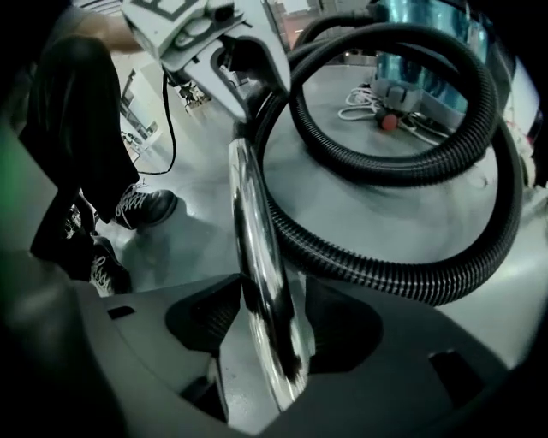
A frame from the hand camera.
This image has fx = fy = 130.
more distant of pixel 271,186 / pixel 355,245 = pixel 271,186
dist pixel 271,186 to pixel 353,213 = 5.6 inches
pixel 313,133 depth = 7.9 inches
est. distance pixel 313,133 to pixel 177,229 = 13.4 inches
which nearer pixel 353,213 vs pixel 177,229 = pixel 353,213
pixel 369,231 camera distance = 5.7 inches
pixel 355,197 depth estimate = 6.9 inches
